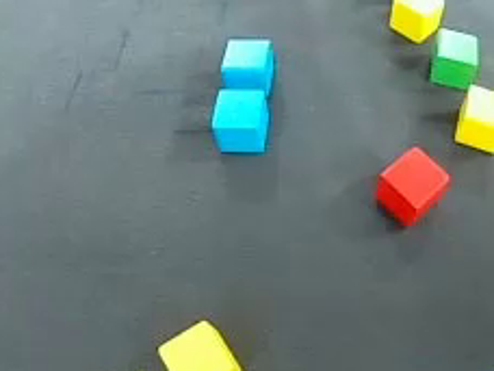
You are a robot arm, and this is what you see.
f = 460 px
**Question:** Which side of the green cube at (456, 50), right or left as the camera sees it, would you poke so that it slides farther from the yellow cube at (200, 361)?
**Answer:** left

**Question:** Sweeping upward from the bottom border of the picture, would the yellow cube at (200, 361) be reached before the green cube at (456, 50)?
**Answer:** yes

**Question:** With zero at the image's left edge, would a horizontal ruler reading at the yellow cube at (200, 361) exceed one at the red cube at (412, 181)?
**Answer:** no

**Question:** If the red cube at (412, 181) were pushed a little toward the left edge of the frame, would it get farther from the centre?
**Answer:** no

